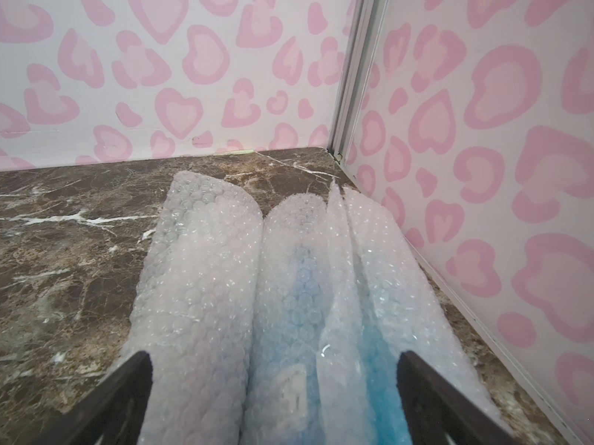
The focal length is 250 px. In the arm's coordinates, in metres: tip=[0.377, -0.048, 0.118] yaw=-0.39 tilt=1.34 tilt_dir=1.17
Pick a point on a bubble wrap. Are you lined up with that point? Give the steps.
Bubble wrap: pixel (192, 314)
Where the gripper would land if lowered vertically: (268, 440)
Error right in the picture ≈ -0.049 m
Error up in the picture ≈ 0.044 m
Picture right, in the arm's axes = (cos(yaw), sin(yaw)) = (cos(-0.39), sin(-0.39)) = (0.925, -0.380)
Picture up, in the arm's axes = (-sin(yaw), cos(yaw)) = (0.380, 0.925)
Move = error right · picture right + error up · picture up = -0.049 · (0.925, -0.380) + 0.044 · (0.380, 0.925) = (-0.029, 0.059) m
Goal = tip + move = (0.377, -0.048) + (-0.029, 0.059) = (0.348, 0.011) m
Length of the move = √((-0.029)² + 0.059²) = 0.066 m
Lined up (within 0.02 m)? 0.066 ≥ 0.02, so no
